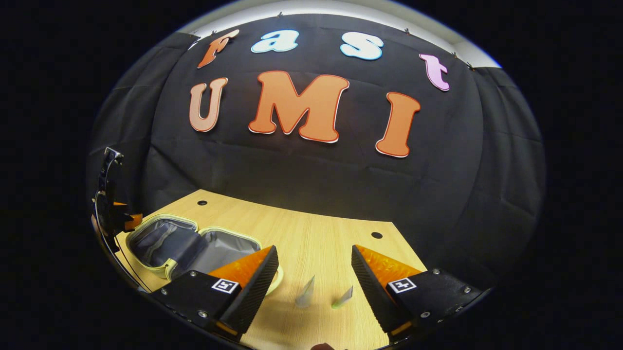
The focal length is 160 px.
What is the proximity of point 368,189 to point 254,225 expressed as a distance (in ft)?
1.602

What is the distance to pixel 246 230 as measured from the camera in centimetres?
50.3

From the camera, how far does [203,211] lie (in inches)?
21.38

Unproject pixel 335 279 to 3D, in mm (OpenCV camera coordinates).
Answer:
(60, 319, 348)

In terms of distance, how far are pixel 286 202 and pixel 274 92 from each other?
20.78 inches

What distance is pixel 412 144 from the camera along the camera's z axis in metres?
0.532

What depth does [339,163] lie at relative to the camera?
59.0cm

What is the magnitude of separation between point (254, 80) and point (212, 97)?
22.3cm

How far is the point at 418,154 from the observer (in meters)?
0.545

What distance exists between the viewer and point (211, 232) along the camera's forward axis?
14.38 inches

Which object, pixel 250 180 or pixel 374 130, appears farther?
pixel 250 180

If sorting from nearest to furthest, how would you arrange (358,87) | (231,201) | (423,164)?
1. (358,87)
2. (423,164)
3. (231,201)

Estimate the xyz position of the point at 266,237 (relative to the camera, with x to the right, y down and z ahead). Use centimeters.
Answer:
(-16.3, 23.3, 49.3)

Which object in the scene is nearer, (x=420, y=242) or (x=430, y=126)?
(x=430, y=126)

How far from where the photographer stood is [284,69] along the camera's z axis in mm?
467

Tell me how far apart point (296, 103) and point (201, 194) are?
692 mm

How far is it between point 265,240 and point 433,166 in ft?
2.550

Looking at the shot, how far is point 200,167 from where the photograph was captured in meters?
0.642

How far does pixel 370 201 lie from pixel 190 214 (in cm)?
79.0

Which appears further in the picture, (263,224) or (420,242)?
(420,242)

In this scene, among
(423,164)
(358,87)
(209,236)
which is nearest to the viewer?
(209,236)

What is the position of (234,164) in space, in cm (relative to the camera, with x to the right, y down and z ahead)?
(-35.0, -7.5, 62.6)

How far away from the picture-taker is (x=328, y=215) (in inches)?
27.04
